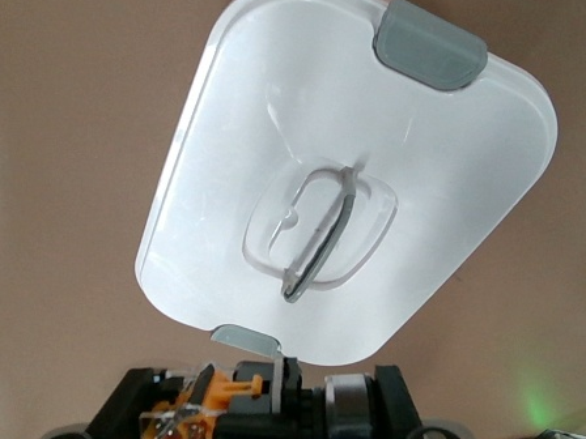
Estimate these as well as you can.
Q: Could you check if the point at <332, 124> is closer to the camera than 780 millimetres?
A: yes
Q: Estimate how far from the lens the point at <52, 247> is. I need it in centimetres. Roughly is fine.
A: 64
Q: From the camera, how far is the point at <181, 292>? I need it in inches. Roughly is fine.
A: 17
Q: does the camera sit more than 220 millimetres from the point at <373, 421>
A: no
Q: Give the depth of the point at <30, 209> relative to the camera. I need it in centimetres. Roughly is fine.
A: 60
